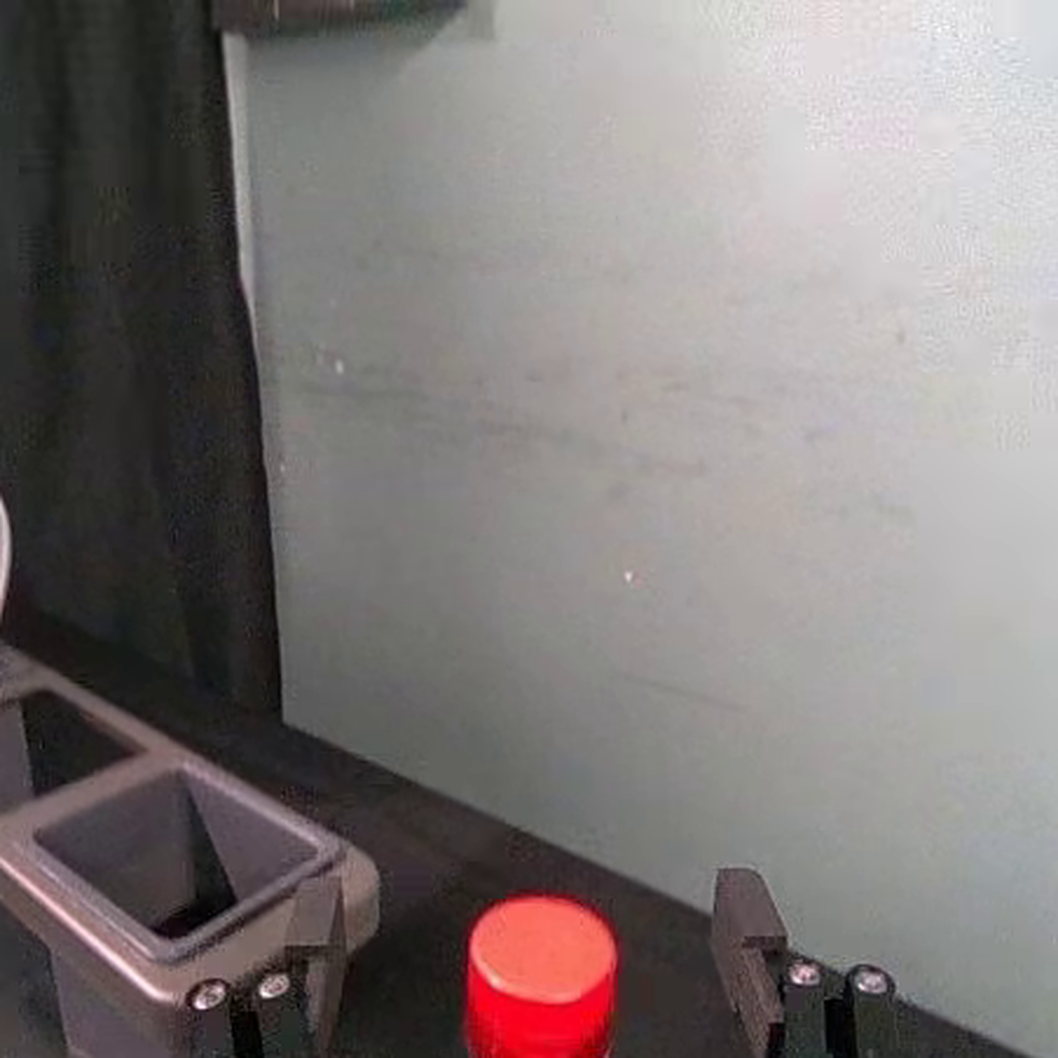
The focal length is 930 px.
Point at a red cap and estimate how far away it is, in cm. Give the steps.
Position in the image: (539, 986)
Edges: (464, 992), (616, 992)
Apparent span = 616 − 464 = 152 px
Physical span ≈ 3.0 cm
Depth = focal length × physical span / apparent span = 930 × 3.0 / 152 = 18.4 cm
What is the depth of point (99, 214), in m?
0.865
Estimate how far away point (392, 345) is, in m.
0.864
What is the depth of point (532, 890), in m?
0.457
